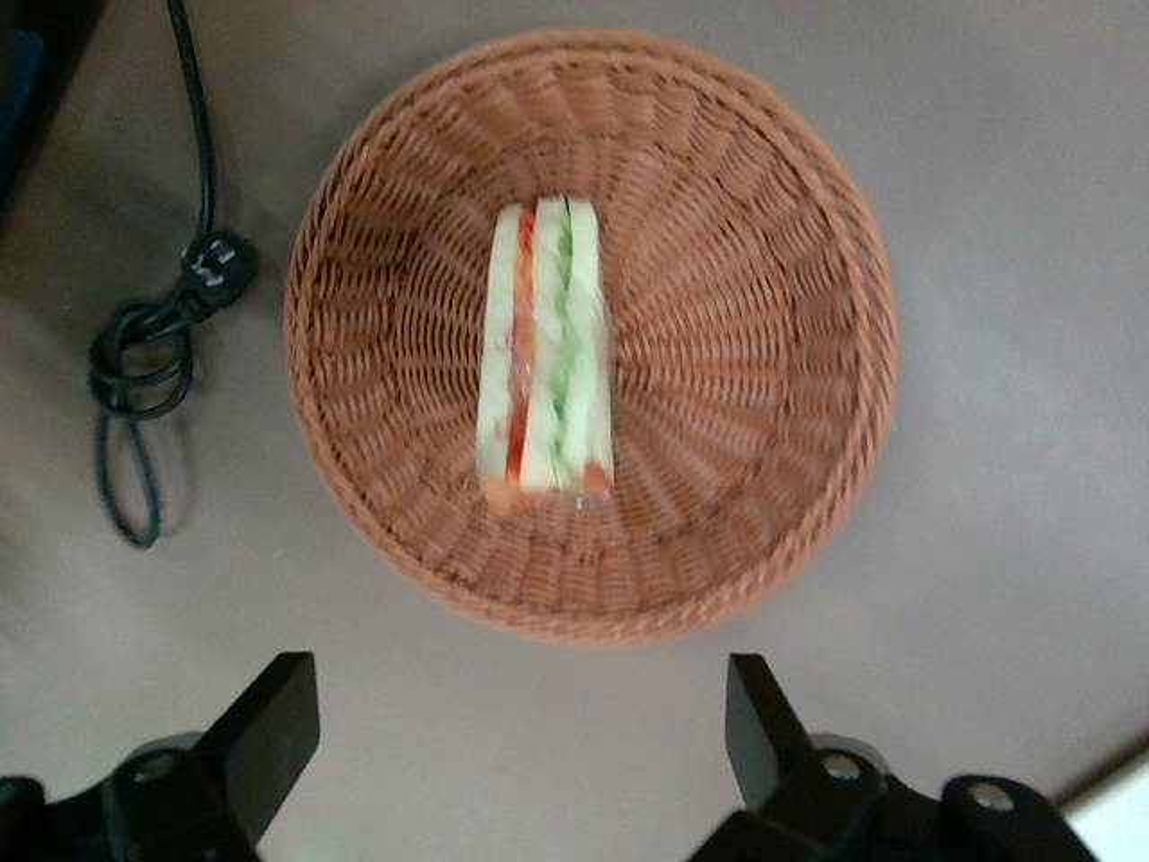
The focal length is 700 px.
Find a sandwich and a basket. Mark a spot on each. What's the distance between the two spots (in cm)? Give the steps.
Sandwich: at (546, 352), depth ≈ 30.0 cm
Basket: at (753, 324), depth ≈ 35.2 cm
Difference across the image ≈ 10.4 cm
Depth difference = 35.2 - 30.0 = 5.2 cm
Distance = sqrt(difference across the image^2 + depth difference^2) = sqrt(10.4^2 + 5.2^2) = 11.6 cm
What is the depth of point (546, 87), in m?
0.316
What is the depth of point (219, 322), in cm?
41.0
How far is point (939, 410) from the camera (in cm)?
35.6
